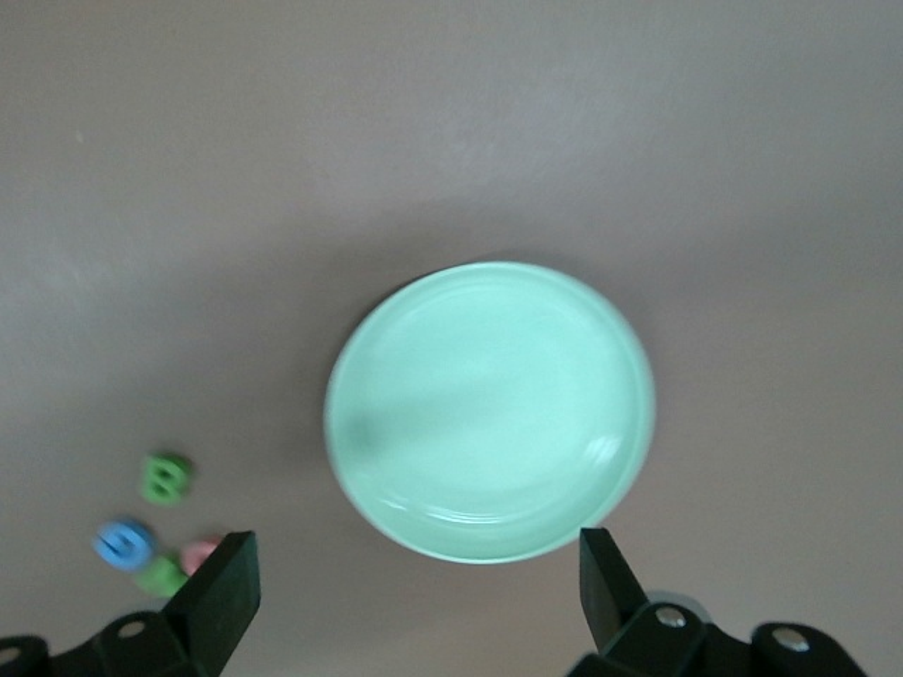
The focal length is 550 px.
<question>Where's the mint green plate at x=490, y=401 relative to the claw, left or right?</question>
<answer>right</answer>
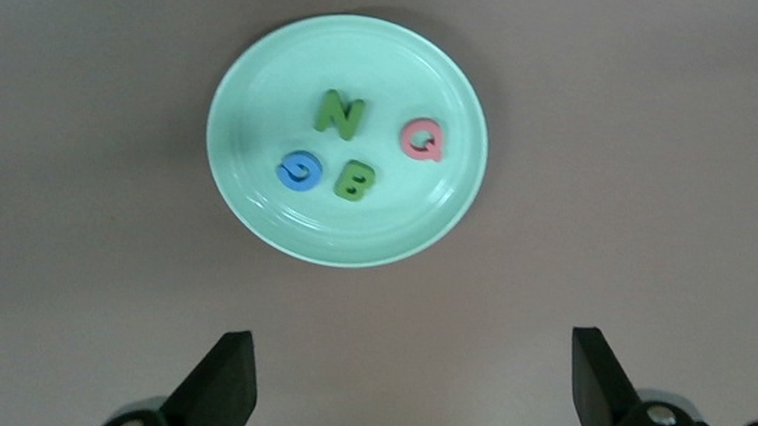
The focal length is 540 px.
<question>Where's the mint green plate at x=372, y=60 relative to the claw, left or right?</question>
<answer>left</answer>
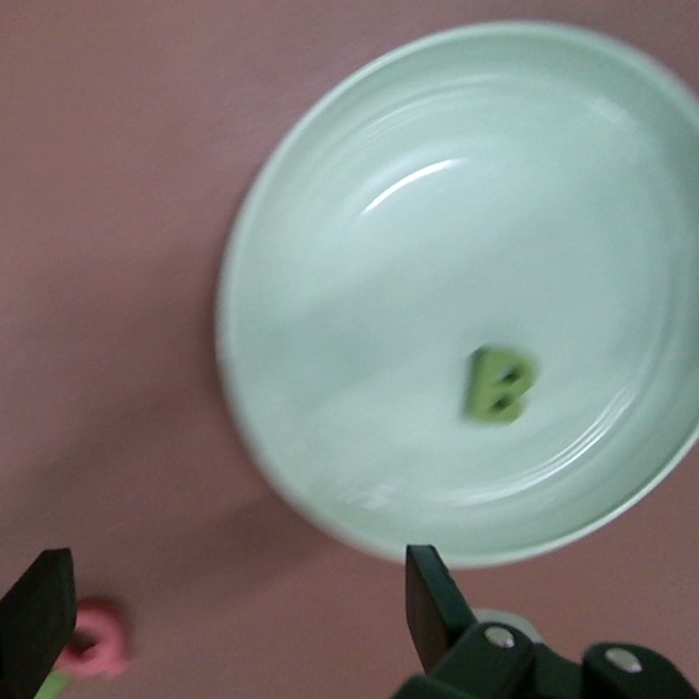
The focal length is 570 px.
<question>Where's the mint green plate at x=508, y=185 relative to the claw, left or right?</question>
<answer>right</answer>
